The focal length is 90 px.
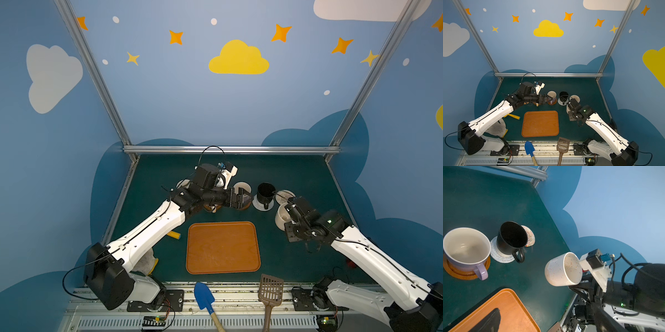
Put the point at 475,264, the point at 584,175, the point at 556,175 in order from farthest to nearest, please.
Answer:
the point at 556,175, the point at 584,175, the point at 475,264

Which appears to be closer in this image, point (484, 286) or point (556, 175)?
point (484, 286)

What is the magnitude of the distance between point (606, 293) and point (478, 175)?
0.606 metres

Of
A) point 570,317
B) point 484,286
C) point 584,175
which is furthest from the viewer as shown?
point 584,175

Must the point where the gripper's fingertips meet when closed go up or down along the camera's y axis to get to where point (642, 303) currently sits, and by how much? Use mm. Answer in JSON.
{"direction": "down", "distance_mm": 36}

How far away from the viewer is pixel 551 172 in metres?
0.616

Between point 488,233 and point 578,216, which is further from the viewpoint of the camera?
point 578,216

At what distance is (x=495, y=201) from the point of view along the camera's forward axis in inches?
15.58

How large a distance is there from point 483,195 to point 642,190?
0.649 m

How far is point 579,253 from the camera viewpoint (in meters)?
0.673

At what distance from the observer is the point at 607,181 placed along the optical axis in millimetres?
491

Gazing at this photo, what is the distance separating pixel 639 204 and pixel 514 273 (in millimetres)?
594

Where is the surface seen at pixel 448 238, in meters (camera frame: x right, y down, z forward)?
(-0.227, -0.021, 0.185)

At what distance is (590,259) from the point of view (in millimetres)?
218

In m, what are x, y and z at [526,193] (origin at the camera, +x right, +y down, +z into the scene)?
(-0.165, -0.303, 0.564)

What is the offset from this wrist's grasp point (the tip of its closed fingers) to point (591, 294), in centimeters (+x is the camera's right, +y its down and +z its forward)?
(10.4, 5.1, 15.2)

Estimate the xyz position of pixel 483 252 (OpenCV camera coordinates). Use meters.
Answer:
(-0.202, 0.009, 0.252)

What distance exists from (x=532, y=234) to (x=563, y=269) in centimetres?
27.7

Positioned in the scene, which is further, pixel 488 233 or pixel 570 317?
pixel 570 317

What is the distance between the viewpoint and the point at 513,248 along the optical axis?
0.264 metres

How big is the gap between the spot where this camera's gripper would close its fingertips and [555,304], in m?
0.369

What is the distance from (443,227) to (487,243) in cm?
14.7

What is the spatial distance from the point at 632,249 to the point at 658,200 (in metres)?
0.206

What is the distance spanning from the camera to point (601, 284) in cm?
22.4

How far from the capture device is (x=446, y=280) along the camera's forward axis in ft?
0.691

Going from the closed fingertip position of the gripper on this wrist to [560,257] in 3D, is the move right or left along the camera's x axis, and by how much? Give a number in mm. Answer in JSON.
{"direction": "right", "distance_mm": 25}

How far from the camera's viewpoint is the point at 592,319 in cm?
38.2
